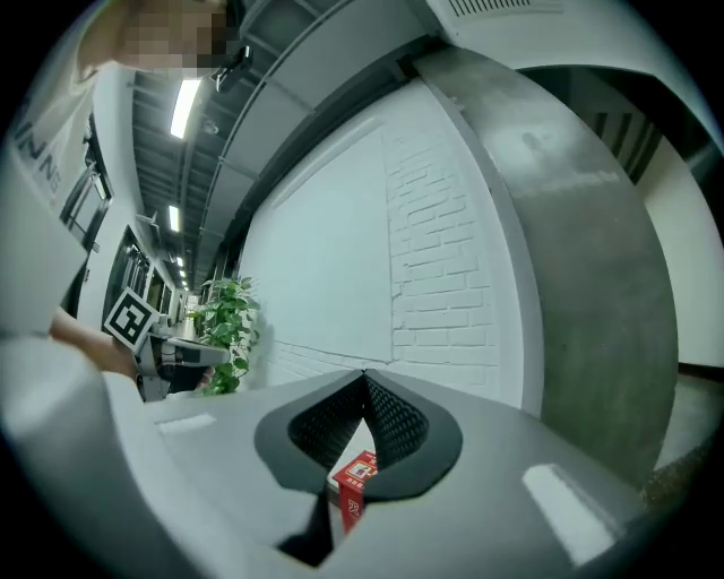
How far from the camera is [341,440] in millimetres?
83

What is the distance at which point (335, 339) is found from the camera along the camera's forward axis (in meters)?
0.853

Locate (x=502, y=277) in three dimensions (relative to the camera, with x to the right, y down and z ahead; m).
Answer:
(0.435, -0.026, 0.445)

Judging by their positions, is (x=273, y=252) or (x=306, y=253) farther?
(x=273, y=252)

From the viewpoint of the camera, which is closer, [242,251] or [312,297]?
[312,297]

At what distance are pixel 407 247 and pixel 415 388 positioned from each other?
672 millimetres

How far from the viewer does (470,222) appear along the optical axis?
550mm

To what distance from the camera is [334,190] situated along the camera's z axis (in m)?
1.169

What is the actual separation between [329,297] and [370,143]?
1.141 meters

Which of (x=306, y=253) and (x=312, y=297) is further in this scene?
(x=306, y=253)

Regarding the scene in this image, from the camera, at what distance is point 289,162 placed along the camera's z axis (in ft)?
6.800

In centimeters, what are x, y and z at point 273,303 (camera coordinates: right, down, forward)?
(-80.1, 15.8, 141.7)

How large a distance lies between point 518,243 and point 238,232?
5203mm

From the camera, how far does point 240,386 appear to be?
1748mm

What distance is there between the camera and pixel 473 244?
53.1cm

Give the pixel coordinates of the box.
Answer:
(355,480)

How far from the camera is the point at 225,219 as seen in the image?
2864 mm

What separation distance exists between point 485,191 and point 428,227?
0.885 ft
